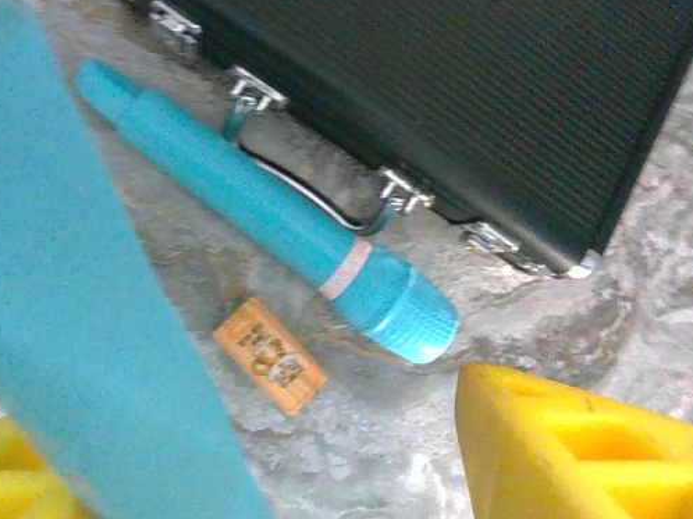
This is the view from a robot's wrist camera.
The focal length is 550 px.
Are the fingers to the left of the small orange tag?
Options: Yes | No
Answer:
No
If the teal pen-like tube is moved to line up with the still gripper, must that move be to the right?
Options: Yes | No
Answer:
Yes
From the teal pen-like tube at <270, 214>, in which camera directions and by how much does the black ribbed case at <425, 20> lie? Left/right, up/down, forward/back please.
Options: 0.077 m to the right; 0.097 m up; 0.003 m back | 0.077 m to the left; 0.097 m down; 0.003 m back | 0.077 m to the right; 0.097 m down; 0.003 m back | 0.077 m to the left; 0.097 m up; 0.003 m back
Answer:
0.077 m to the right; 0.097 m up; 0.003 m back
